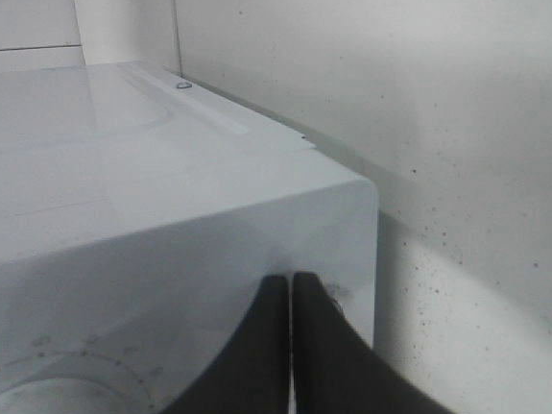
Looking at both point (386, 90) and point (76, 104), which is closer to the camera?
point (386, 90)

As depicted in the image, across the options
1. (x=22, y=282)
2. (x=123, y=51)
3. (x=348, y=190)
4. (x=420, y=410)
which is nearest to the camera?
(x=420, y=410)

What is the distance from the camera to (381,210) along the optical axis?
0.160 metres

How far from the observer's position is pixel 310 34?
0.174 m

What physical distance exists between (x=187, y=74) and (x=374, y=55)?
19.8cm

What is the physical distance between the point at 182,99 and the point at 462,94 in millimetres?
142

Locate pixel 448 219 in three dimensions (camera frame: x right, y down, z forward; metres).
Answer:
(0.048, 0.003, 0.135)

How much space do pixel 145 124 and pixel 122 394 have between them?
0.338ft

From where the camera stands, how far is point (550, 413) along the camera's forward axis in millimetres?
117

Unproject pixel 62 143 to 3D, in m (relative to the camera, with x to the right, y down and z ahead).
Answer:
(-0.070, -0.021, 0.158)

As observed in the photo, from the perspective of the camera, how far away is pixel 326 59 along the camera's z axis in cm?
16.8

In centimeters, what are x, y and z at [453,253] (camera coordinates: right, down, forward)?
(5.0, 1.3, 13.6)

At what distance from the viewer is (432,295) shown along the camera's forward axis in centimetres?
14.8

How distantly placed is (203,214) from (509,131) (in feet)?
0.239

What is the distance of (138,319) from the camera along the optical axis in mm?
109

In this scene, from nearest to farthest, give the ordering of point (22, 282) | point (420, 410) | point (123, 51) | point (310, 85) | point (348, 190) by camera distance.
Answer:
point (420, 410) → point (22, 282) → point (348, 190) → point (310, 85) → point (123, 51)

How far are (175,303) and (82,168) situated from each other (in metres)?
0.052

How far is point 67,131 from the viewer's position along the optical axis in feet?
0.561

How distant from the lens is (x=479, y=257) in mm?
128

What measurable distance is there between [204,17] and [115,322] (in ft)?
0.697

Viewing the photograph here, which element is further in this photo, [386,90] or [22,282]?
[386,90]

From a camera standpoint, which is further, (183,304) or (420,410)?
(183,304)

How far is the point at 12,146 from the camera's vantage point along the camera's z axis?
0.154 meters
